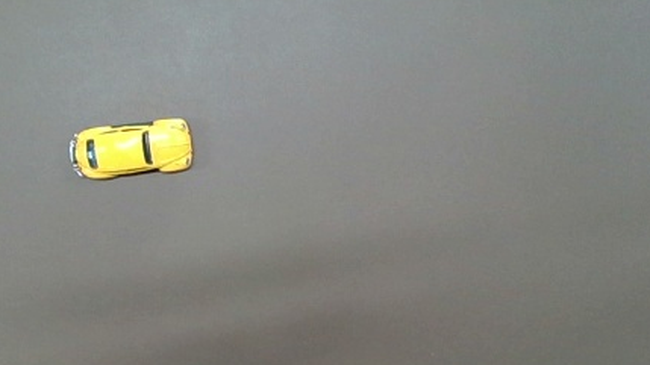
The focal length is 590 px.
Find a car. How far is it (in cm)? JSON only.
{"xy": [105, 153], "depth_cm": 52.6}
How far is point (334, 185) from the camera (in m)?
0.564
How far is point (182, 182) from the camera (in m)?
0.560
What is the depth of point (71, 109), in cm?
54.4
